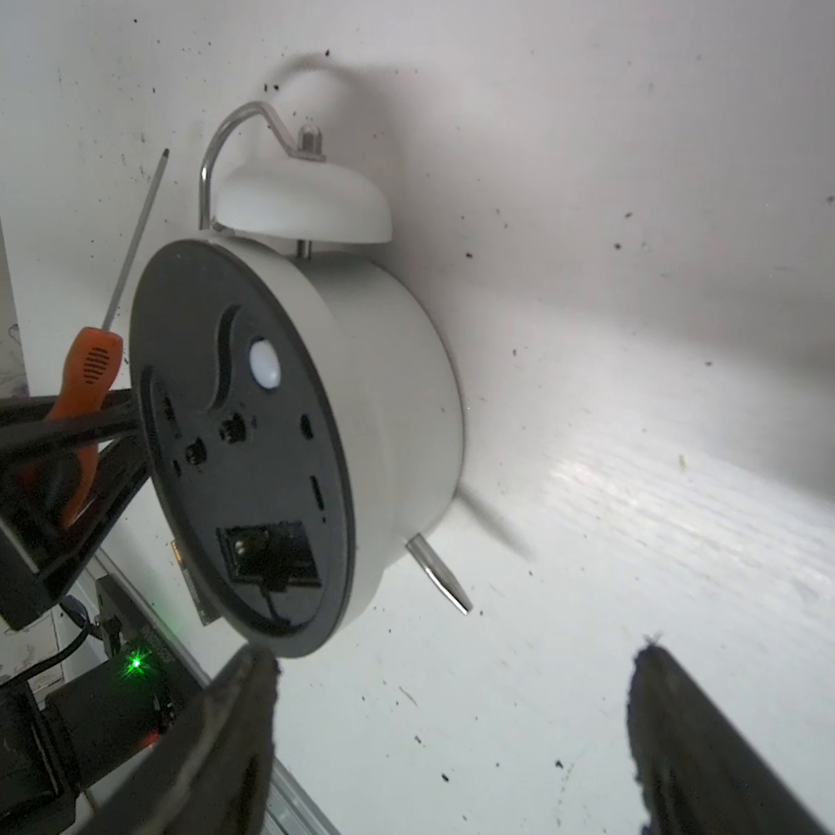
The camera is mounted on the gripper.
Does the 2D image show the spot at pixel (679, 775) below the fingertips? yes
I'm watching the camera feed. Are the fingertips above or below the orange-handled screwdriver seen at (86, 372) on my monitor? below
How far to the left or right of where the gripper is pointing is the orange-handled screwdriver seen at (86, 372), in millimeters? 141 mm left
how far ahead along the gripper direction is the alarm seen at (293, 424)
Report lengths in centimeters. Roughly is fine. 6 cm
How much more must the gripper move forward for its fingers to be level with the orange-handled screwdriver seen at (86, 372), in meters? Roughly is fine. 0.13 m
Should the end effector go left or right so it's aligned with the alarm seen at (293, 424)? left
